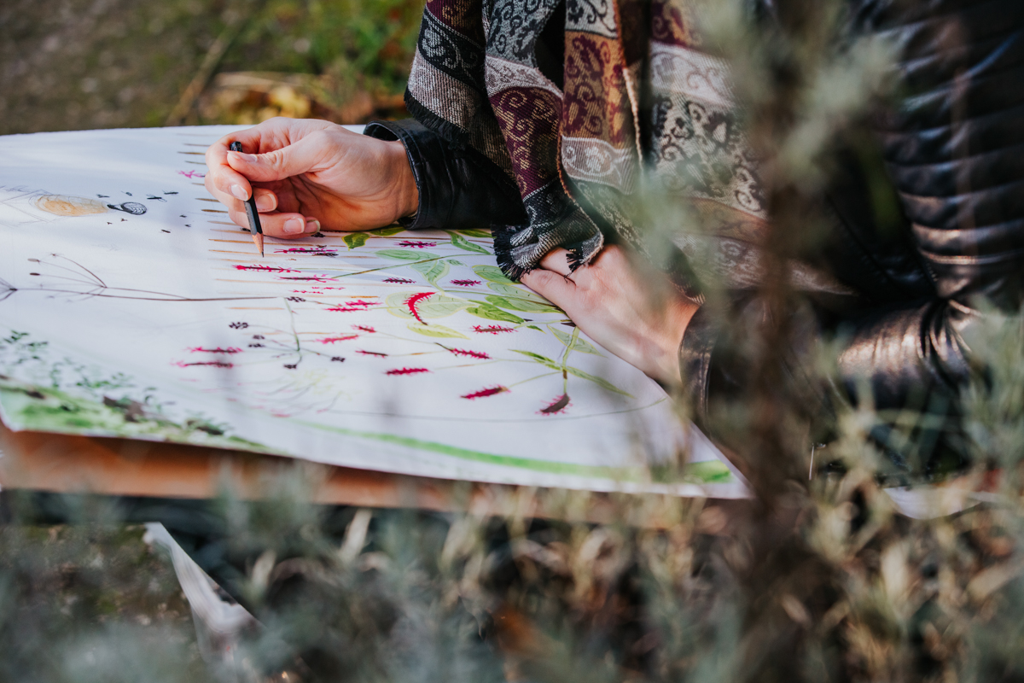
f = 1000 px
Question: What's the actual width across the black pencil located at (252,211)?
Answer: My estimate is 0.7 cm.

